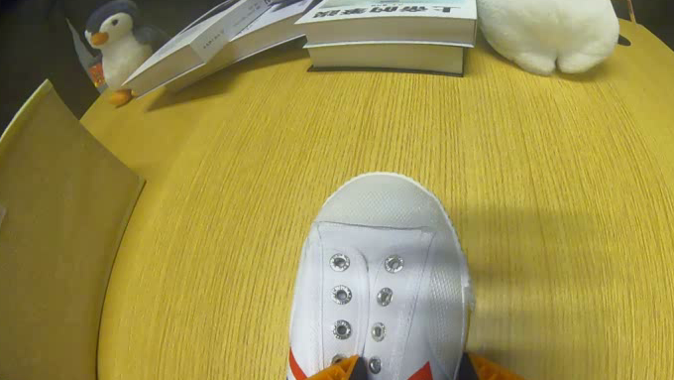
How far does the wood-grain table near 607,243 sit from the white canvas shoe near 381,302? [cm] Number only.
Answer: 15.0
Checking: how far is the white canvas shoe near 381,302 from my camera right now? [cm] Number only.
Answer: 13.2
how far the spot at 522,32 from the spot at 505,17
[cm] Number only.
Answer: 2.4
